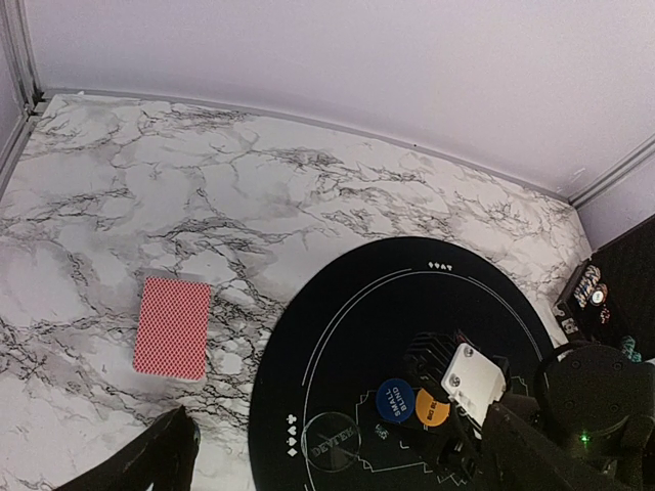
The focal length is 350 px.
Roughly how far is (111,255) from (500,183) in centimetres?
66.2

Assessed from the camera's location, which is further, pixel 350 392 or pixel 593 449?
pixel 350 392

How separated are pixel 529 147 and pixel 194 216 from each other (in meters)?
0.624

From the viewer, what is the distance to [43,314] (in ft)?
0.811

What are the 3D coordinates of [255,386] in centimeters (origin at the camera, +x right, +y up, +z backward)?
(-7.3, -12.5, -30.1)

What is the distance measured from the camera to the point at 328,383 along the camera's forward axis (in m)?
0.328

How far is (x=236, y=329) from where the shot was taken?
0.322m

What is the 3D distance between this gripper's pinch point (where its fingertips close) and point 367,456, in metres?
0.264

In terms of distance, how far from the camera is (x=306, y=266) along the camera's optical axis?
38.1cm

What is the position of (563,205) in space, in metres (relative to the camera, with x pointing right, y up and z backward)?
(0.568, 0.117, -0.722)

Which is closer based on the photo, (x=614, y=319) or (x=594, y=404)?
(x=594, y=404)

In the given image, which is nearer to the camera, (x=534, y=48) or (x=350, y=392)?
(x=350, y=392)

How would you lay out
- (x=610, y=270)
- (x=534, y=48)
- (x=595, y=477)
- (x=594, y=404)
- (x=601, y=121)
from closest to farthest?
(x=595, y=477) → (x=594, y=404) → (x=534, y=48) → (x=601, y=121) → (x=610, y=270)

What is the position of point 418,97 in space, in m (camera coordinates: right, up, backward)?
(0.130, 0.239, -0.488)

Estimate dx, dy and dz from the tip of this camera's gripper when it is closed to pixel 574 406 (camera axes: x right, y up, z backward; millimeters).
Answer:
(133, -33, -54)

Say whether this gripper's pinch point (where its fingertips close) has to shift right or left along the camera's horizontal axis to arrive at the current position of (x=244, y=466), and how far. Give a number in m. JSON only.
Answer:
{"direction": "left", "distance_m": 0.082}

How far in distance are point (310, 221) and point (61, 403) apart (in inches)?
13.17

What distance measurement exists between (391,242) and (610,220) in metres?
0.673

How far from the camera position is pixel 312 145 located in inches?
18.43

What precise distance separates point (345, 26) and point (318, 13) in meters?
0.038

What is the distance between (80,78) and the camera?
0.363 meters

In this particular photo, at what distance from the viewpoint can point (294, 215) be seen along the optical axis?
0.405 metres

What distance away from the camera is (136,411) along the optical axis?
25.0 cm

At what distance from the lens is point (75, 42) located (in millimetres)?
313

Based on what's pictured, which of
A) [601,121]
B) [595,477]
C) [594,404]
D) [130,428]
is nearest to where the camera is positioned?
[595,477]

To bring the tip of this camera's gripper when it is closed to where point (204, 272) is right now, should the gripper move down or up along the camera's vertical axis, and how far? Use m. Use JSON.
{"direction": "up", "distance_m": 0.033}

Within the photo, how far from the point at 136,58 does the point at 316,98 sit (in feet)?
0.885
